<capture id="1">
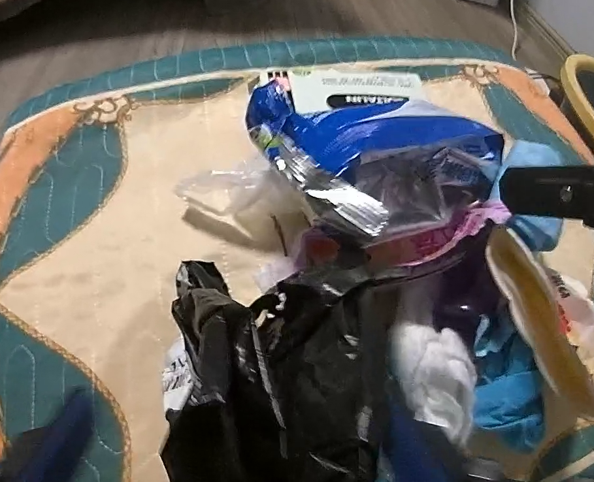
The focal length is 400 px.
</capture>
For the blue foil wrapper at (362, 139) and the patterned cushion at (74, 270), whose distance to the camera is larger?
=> The patterned cushion sits farther back.
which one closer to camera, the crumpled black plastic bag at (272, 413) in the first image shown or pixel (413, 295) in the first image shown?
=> The closer one is the crumpled black plastic bag at (272, 413) in the first image shown.
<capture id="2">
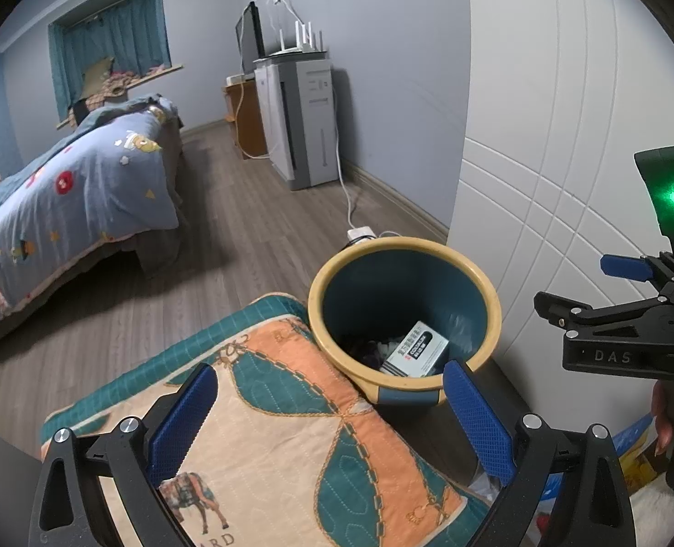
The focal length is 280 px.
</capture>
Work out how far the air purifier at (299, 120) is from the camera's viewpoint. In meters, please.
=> Close to 1.002m.
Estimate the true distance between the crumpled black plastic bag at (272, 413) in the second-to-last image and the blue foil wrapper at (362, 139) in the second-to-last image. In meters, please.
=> 0.115m
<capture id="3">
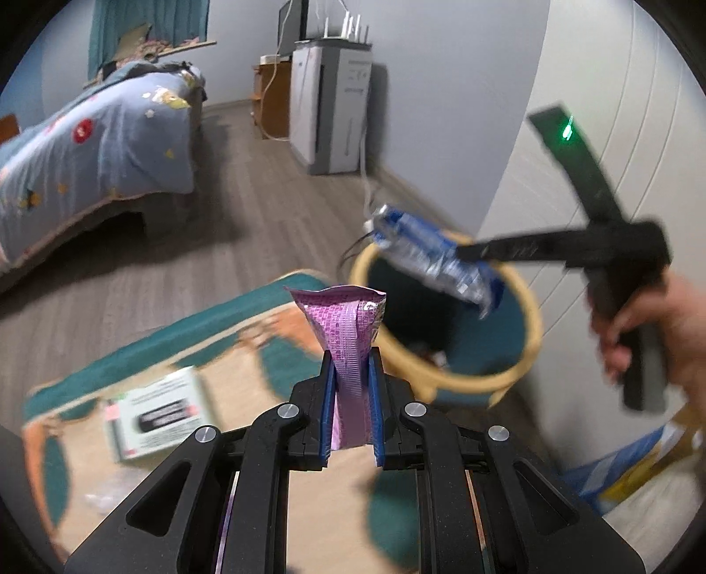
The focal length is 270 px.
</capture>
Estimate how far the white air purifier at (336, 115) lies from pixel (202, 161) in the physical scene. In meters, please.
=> The distance is about 0.769m.
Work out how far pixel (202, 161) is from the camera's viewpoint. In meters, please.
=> Looks like 1.156m.
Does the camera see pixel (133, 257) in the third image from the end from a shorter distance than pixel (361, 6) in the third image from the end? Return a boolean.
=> True
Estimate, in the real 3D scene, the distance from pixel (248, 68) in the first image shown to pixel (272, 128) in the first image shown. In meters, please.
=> I get 0.163m.
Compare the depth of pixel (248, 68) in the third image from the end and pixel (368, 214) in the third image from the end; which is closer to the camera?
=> I'd say pixel (368, 214) in the third image from the end.
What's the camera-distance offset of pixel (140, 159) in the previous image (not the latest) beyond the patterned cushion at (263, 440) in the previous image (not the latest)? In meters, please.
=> 0.353m behind.
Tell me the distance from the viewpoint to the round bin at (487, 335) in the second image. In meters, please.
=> Depth: 0.308m.
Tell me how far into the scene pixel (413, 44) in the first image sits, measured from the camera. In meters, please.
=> Roughly 0.332m from the viewpoint.
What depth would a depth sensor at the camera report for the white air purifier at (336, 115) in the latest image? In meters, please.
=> 0.915m or so.
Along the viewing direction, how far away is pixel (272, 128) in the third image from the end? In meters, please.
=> About 0.168m.
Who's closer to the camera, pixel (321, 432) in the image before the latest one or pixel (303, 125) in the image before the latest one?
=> Pretty sure it's pixel (321, 432) in the image before the latest one.
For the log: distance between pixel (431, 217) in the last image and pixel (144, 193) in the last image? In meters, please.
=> I get 0.904m.
